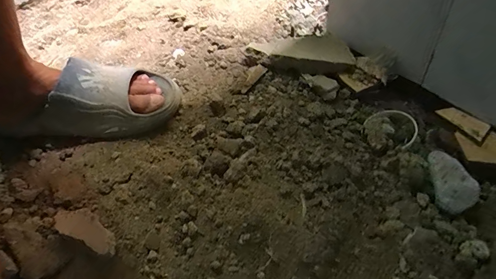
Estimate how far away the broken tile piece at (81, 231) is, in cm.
34.7
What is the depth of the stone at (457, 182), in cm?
37.6
